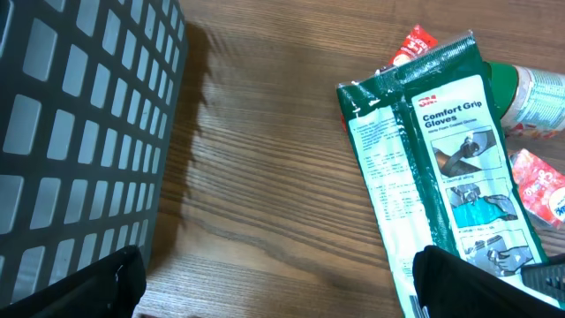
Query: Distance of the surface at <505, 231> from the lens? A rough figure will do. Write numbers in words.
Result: Twenty-seven centimetres
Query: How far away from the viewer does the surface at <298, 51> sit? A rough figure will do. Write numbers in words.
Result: Thirty-five centimetres
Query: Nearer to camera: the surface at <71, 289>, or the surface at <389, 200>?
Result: The surface at <71, 289>
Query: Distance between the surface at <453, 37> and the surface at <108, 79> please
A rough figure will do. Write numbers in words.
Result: Thirty-seven centimetres
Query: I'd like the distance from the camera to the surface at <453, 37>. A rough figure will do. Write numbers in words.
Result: Thirty-four centimetres
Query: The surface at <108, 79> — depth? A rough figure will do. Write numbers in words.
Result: Nineteen centimetres
